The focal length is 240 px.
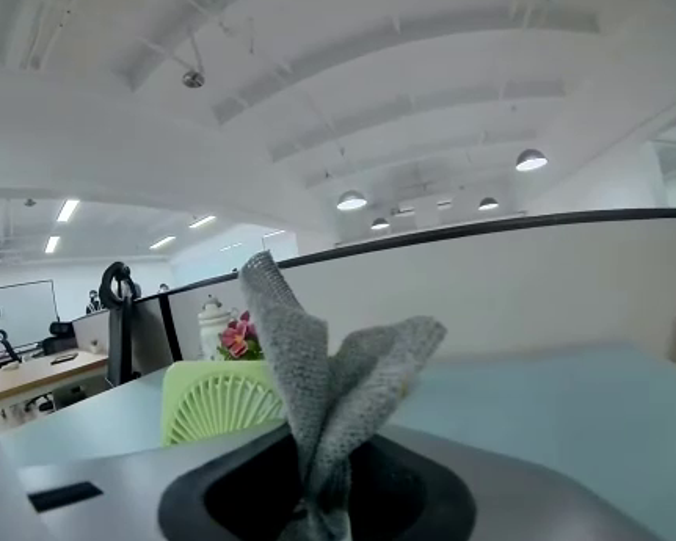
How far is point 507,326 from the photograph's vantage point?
388 mm

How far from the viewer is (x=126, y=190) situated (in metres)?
1.856

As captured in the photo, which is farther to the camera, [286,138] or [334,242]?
[334,242]

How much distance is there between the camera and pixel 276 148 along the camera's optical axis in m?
4.158

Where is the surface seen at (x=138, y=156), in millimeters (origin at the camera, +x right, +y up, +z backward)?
(-2116, 1309, -1970)

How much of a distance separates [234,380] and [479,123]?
5.330 metres

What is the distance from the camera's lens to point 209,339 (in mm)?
404

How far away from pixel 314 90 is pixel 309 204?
2.853 meters

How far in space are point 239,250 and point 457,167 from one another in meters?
5.747

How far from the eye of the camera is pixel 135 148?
1.924 m

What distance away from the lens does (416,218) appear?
227.08 inches

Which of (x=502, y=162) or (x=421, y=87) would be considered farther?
(x=502, y=162)

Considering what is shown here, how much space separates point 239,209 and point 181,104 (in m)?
1.683

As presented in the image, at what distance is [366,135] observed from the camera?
4.062m

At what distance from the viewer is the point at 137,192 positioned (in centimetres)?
197.1

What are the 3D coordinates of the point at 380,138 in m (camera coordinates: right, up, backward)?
(0.811, 2.494, -4.210)

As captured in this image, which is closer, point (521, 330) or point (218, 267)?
point (521, 330)

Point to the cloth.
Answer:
[327, 367]
